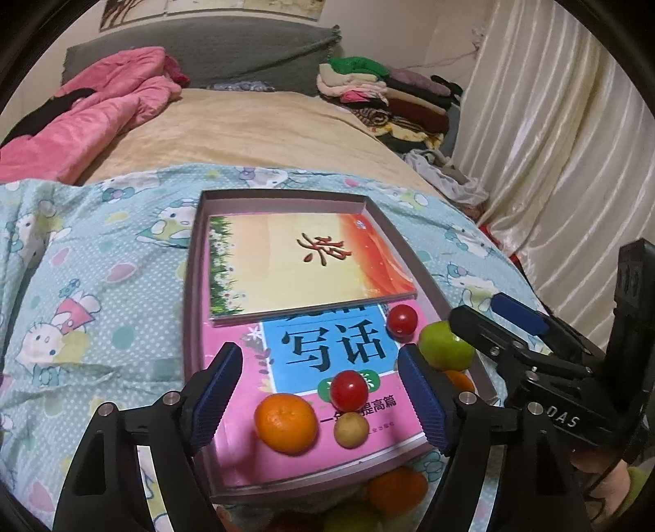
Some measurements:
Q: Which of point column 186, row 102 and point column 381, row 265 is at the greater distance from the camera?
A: point column 186, row 102
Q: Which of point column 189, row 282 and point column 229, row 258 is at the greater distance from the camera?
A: point column 229, row 258
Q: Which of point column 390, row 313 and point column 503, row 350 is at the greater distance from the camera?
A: point column 390, row 313
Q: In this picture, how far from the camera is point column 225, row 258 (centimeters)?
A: 22.5
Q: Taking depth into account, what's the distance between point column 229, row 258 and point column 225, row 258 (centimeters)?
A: 0.4
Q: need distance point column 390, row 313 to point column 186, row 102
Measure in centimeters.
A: 119.2
